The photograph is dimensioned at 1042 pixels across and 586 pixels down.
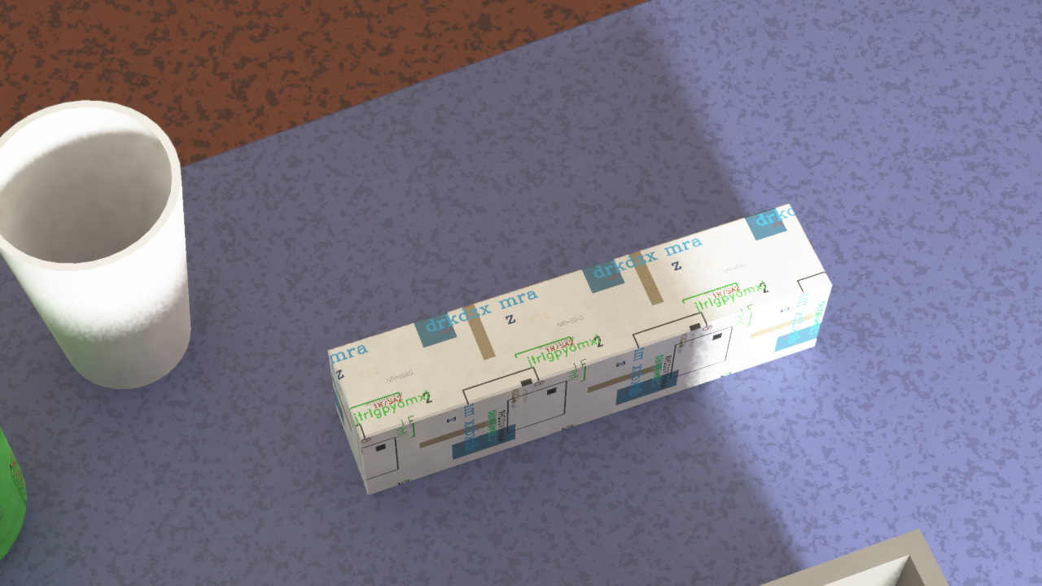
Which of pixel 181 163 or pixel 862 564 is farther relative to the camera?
pixel 181 163

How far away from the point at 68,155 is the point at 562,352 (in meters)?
0.189

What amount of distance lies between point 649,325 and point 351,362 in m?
0.107

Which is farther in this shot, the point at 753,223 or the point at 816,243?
the point at 816,243

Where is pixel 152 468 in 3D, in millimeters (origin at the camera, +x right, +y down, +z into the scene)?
(-136, 65, 750)

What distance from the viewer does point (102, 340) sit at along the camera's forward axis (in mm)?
723

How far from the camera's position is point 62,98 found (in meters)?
1.626

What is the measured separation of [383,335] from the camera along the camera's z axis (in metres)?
0.724

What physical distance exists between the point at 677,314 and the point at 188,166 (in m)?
0.217

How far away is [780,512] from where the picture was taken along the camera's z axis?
0.744m

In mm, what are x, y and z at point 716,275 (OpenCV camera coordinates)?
(71, -6, 738)

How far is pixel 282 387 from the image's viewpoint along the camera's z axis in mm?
767

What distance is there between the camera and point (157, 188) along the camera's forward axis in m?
0.725

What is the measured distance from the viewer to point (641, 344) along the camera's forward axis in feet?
2.373

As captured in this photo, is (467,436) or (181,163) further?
(181,163)

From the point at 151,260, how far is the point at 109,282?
0.052ft

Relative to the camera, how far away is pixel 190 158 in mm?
1599

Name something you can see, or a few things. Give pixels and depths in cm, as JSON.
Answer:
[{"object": "cup", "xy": [93, 212], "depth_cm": 74.8}]
